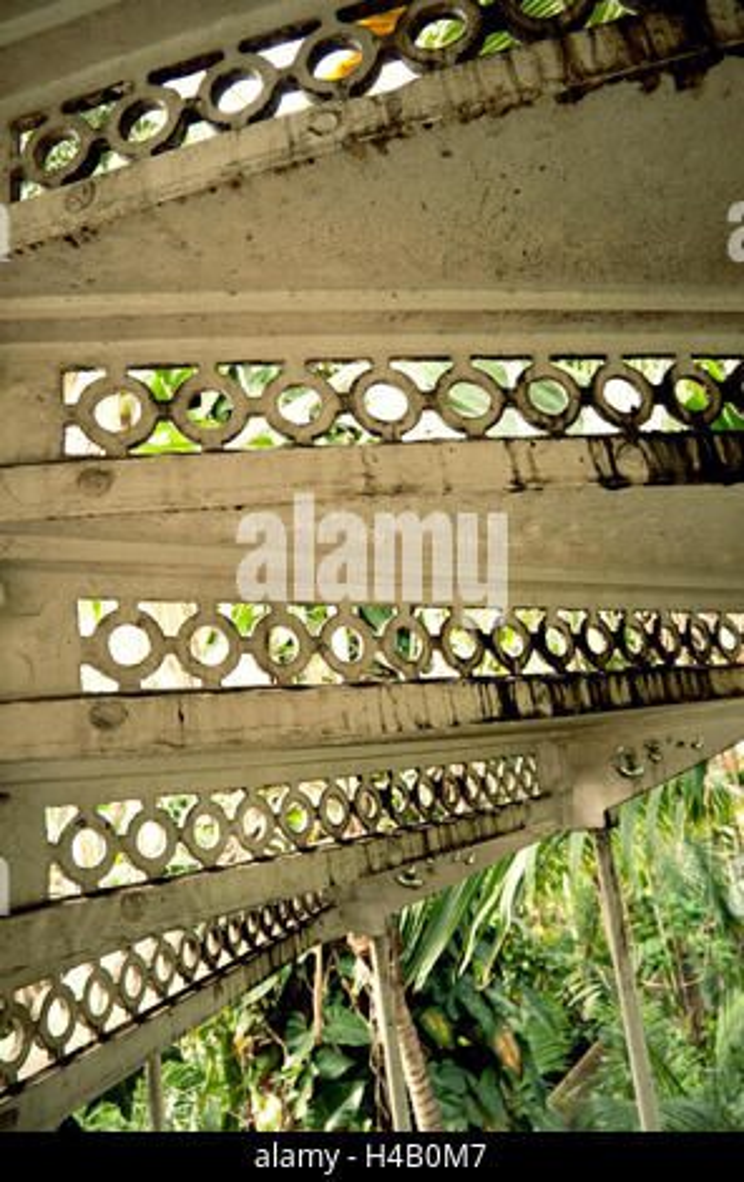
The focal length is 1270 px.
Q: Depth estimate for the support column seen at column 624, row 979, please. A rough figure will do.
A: 3.0 m
